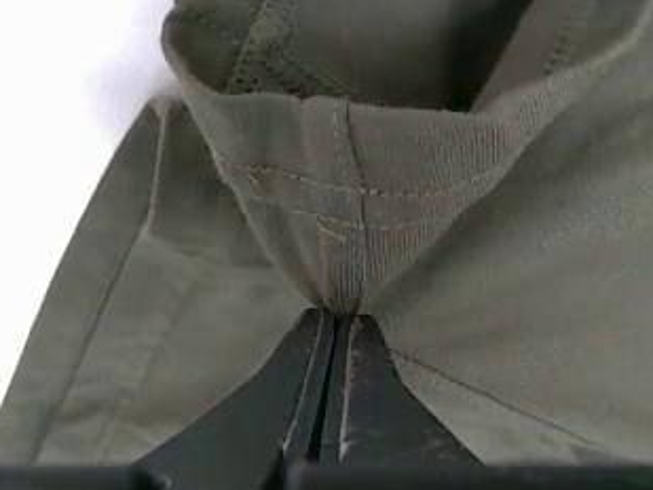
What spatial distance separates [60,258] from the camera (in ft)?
0.685

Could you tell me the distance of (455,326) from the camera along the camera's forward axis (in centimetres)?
20.8

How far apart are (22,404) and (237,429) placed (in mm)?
161

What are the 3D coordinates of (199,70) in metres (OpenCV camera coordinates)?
(-0.025, -0.035, 0.167)

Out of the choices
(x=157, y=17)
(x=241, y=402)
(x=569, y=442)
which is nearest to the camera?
(x=241, y=402)

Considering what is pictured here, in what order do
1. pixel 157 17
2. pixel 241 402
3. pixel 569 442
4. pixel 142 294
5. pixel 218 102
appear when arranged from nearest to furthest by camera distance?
pixel 241 402 → pixel 218 102 → pixel 157 17 → pixel 142 294 → pixel 569 442

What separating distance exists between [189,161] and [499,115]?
0.237 feet

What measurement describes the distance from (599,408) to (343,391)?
14.7 centimetres

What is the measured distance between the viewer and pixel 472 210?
18.8 centimetres

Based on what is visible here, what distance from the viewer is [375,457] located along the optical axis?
0.269 feet

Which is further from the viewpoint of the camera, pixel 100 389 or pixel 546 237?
pixel 100 389

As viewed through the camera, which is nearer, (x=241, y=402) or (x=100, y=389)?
(x=241, y=402)

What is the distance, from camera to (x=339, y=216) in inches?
6.00

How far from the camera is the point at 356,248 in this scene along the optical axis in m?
0.152

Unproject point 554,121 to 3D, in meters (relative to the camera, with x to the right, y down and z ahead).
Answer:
(0.050, -0.027, 0.177)

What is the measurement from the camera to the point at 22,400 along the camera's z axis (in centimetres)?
23.2

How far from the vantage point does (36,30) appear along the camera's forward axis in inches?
7.11

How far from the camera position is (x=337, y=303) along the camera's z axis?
151 mm

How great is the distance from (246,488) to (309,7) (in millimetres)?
114

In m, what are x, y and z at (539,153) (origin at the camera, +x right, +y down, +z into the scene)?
(0.047, -0.020, 0.180)

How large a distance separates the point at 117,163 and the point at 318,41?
0.188 feet

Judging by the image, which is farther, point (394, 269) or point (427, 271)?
point (427, 271)

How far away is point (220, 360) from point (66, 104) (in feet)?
0.242
